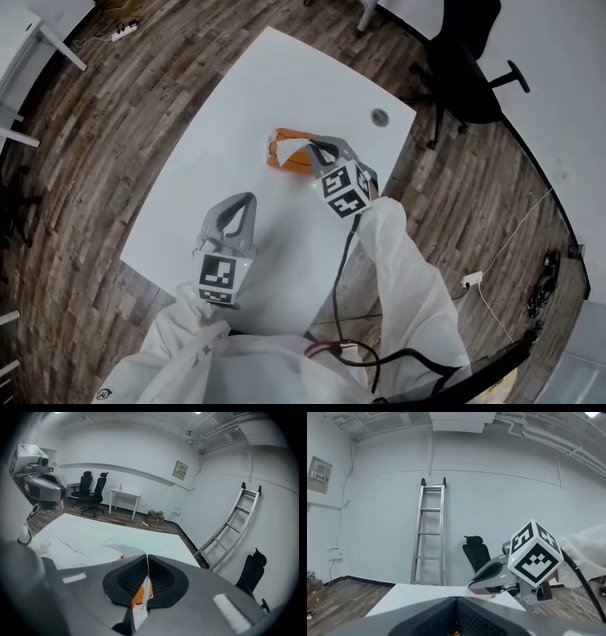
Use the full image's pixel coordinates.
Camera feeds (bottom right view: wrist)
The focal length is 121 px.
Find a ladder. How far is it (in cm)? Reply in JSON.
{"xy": [427, 532], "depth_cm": 164.4}
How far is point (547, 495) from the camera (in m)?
1.769
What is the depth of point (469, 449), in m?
1.712
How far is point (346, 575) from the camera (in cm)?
181.9
